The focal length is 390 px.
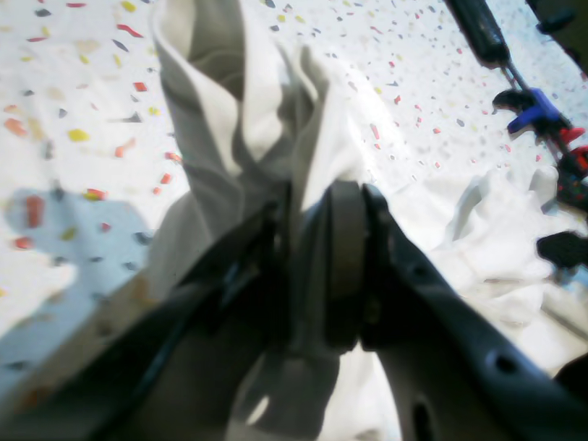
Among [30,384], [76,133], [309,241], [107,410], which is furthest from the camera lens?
[76,133]

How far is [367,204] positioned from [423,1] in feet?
2.01

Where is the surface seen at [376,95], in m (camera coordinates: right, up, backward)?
(0.092, 0.138, -0.437)

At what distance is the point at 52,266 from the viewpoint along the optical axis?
23.3 centimetres

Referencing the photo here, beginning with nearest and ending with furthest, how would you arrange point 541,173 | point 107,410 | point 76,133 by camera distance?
point 107,410 → point 76,133 → point 541,173

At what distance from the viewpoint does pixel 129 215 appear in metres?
0.27

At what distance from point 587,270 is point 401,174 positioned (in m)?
0.26

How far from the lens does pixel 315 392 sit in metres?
0.11

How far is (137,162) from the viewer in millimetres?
286

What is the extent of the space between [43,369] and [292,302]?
0.17 metres

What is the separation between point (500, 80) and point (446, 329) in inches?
25.79

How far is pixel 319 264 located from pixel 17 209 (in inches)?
8.58

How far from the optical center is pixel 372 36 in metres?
0.48

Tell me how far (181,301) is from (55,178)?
0.735 ft

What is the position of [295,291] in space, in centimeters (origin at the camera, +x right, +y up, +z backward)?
(0.1, -1.9, -10.5)

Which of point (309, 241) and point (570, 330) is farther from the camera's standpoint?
point (570, 330)

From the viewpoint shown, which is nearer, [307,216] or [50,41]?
[307,216]

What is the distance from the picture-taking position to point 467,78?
0.55 meters

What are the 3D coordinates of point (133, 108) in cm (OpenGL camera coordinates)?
(-11.7, 8.2, -30.3)

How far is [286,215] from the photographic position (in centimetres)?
10.7

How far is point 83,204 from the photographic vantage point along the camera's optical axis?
0.843ft

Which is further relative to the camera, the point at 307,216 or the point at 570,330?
the point at 570,330

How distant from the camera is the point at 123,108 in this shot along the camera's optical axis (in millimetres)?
299
